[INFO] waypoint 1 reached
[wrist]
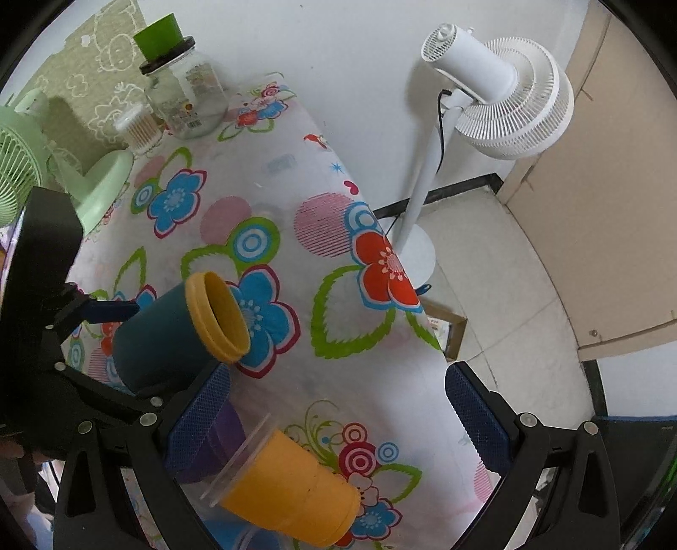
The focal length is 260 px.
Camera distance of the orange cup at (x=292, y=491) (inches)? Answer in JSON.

{"answer_in": 4.2}

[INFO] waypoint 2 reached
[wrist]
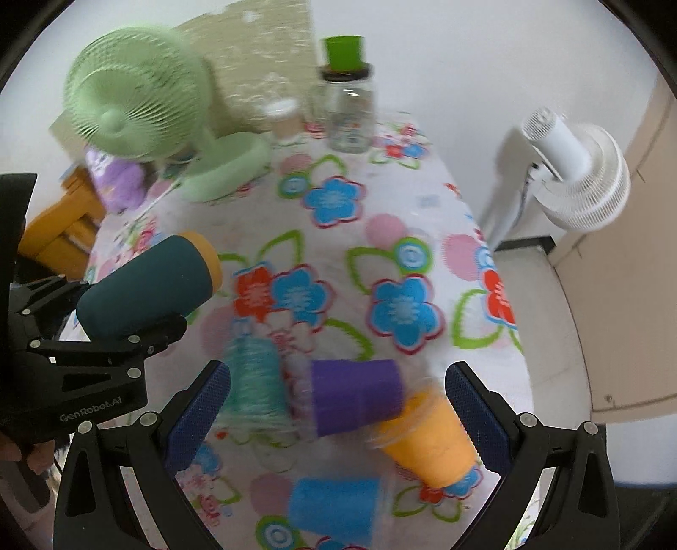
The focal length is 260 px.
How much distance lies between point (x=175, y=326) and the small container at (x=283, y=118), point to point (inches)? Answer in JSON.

{"answer_in": 14.4}

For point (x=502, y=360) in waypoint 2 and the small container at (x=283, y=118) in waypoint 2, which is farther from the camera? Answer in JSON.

{"answer": "small container at (x=283, y=118) in waypoint 2"}

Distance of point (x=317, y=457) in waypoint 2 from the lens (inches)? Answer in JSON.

{"answer_in": 8.3}

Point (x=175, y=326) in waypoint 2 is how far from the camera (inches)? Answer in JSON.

{"answer_in": 5.5}

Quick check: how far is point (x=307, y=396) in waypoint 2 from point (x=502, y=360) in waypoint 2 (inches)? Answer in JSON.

{"answer_in": 8.0}

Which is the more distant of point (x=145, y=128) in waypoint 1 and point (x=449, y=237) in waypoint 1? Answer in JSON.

{"answer": "point (x=449, y=237) in waypoint 1"}

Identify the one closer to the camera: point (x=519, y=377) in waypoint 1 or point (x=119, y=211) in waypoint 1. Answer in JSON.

{"answer": "point (x=119, y=211) in waypoint 1"}

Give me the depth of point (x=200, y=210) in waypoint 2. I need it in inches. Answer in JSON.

{"answer_in": 14.2}

